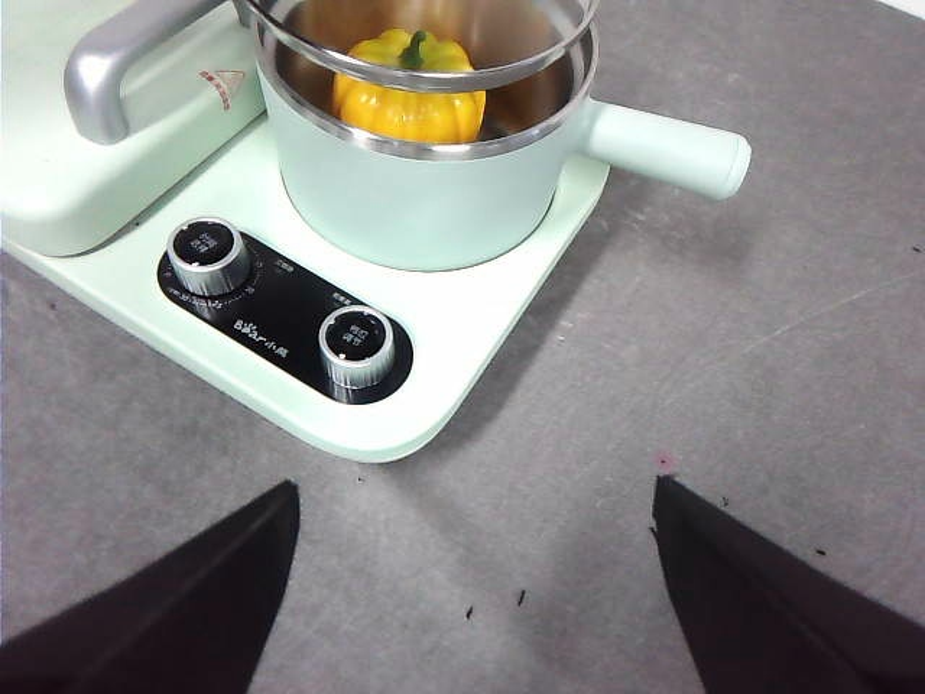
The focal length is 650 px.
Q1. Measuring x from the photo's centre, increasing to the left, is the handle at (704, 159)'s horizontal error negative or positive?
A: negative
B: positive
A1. A

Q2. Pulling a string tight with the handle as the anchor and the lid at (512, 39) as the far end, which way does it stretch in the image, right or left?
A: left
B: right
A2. A

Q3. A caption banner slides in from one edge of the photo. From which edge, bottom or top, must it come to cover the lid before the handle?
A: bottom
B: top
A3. B

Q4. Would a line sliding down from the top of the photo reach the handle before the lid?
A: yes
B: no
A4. B

